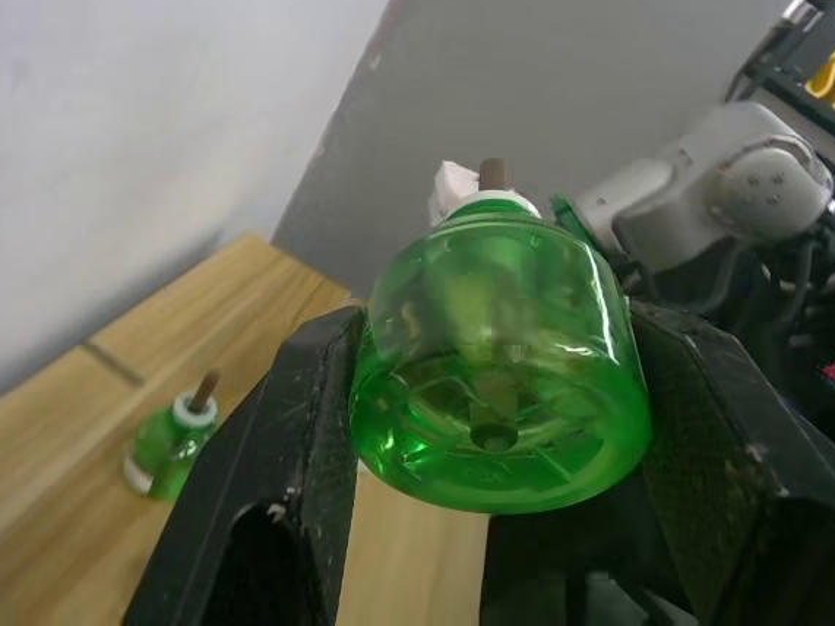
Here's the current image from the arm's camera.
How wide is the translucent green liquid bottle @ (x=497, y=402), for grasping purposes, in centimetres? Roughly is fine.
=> Approximately 4 cm.
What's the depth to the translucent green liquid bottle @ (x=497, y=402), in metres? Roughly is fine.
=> Approximately 0.08 m.
